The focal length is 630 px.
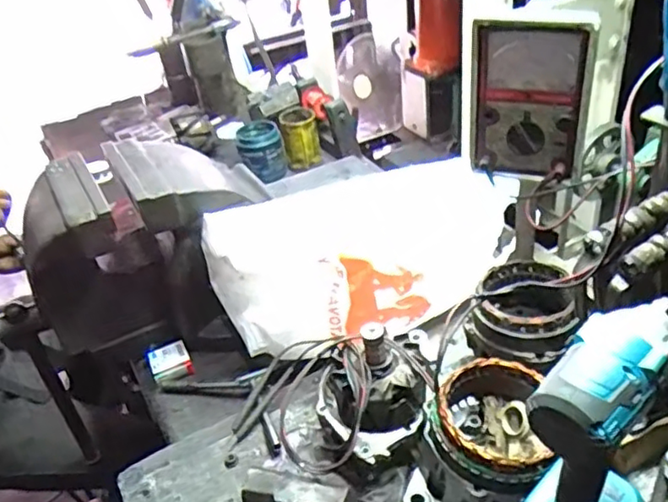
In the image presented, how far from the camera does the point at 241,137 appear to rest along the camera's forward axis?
4.342 ft

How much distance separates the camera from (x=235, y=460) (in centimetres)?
72.6

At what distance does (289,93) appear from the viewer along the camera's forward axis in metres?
1.410

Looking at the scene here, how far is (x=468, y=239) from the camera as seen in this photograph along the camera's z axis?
2.769 feet

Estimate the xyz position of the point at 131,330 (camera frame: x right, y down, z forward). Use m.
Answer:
(-0.282, 0.110, 0.889)

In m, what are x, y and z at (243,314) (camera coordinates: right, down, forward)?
(-0.118, 0.084, 0.829)

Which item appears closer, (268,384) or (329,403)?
(329,403)

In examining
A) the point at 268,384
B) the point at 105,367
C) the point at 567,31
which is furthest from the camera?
the point at 105,367

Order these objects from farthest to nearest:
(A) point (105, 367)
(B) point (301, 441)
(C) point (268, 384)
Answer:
(A) point (105, 367) → (C) point (268, 384) → (B) point (301, 441)

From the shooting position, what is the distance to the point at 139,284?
853 mm

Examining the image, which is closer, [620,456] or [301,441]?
[620,456]

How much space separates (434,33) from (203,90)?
56.3 cm

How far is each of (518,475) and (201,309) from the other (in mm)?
506

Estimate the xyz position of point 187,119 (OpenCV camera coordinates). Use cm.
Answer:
(-30.8, -27.7, 134.1)

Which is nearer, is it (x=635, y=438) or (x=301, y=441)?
(x=635, y=438)

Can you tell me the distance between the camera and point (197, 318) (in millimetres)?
905

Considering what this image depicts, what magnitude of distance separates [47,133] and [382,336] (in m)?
1.254

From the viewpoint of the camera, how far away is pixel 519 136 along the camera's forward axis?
67.7cm

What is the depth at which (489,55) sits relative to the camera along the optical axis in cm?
63.9

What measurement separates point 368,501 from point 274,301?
10.94 inches

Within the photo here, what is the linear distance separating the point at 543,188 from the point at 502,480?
12.17 inches

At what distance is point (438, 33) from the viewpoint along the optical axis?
4.448 ft

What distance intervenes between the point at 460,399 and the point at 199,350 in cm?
40.0
